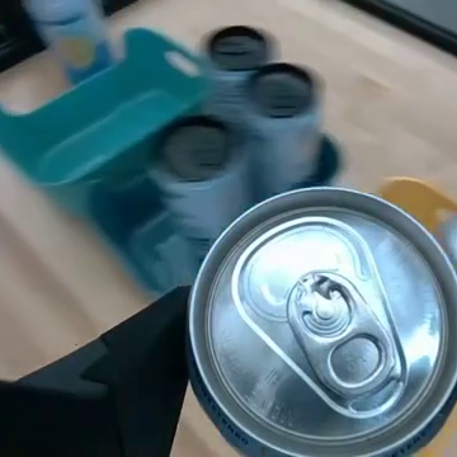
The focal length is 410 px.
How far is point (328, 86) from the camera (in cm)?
53.0
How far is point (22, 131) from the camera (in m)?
0.426
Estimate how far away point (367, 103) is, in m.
0.515
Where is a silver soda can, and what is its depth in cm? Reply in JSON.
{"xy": [326, 315], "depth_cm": 8.2}
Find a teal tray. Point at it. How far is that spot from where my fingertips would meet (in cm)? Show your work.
Where the fingertips would meet: pixel (321, 301), depth: about 10.9 cm
Teal tray: pixel (75, 144), depth: about 46.7 cm
Ahead = object depth - fingertip depth = 46.7 - 10.9 = 35.8 cm
Right of the fingertips: about -24.5 cm
Down from the fingertips: about -11.8 cm
Distance = sqrt(ahead^2 + right^2 + down^2) = sqrt(35.8^2 + (-24.5)^2 + (-11.8)^2) = 45.0 cm
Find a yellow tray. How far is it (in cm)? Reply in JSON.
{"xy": [409, 192], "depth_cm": 35.3}
